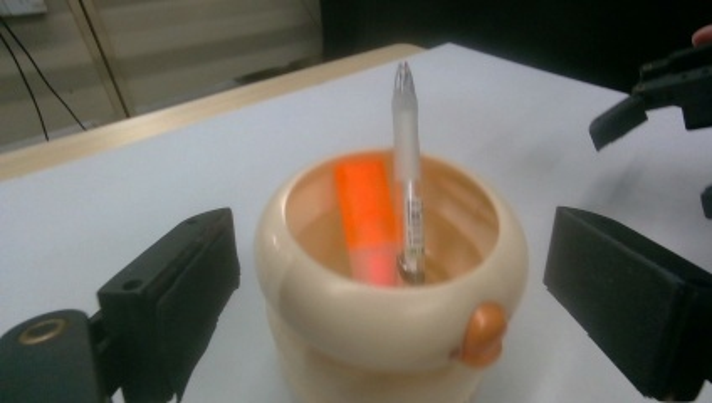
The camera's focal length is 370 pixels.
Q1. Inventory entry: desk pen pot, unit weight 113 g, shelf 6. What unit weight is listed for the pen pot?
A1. The listed unit weight is 113 g.

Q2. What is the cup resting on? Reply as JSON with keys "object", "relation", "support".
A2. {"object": "cup", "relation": "on", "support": "white table"}

Q3. Tell which is farther away: the orange flat-bodied marker located at x=366, y=220 or the spot at x=672, y=34.
A3. It would be the spot at x=672, y=34.

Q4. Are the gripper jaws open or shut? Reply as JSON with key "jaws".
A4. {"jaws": "open"}

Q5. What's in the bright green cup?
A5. The cup is cream, not green; it holds a pen and an orange item.

